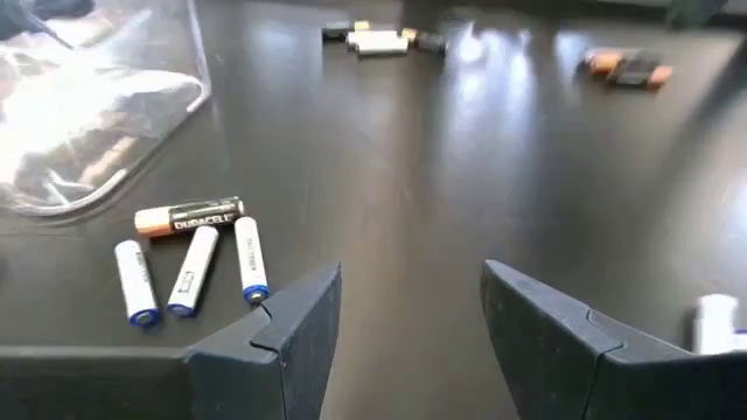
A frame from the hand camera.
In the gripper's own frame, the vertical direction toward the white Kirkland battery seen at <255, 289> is down.
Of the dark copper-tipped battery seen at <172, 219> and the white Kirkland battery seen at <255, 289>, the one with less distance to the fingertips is the white Kirkland battery.
